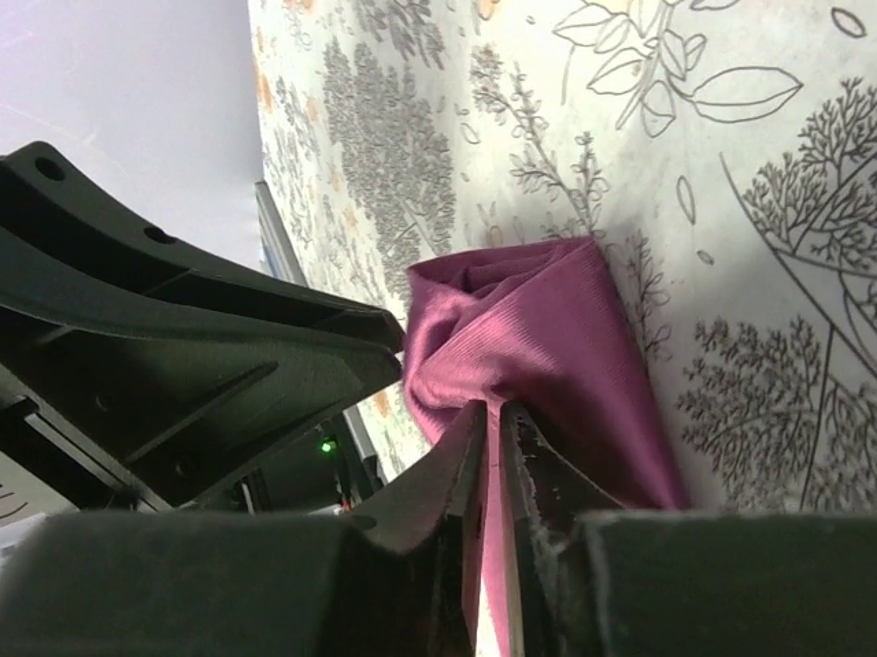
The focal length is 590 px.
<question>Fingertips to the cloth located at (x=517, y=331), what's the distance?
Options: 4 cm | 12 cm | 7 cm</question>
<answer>4 cm</answer>
